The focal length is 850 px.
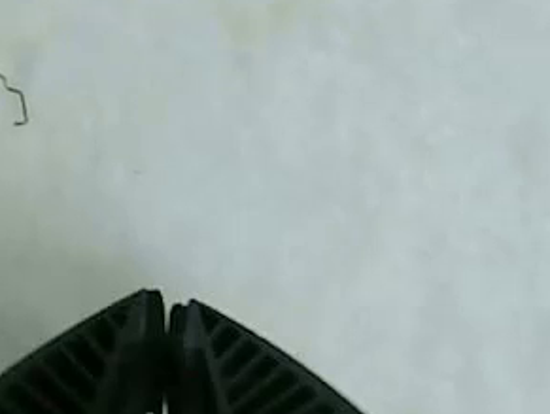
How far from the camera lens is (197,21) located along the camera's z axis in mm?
142

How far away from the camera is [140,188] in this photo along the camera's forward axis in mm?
138

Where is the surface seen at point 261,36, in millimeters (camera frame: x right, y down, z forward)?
(-2, -28, 143)

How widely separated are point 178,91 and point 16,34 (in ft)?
0.09

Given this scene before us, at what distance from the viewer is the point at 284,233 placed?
0.14 metres

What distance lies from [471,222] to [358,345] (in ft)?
0.09

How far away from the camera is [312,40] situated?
14.4cm

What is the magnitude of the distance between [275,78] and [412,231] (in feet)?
0.11

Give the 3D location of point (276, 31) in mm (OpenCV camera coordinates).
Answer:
(0, -29, 143)

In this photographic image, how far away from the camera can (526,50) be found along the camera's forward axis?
5.80 inches

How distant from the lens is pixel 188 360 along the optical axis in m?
0.12

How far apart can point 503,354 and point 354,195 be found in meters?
0.04

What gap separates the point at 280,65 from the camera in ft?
0.47

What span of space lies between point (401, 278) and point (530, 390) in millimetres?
27

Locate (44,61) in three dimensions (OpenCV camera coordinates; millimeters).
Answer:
(-38, -24, 139)

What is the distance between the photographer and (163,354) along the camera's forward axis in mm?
125

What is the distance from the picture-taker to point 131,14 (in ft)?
0.46
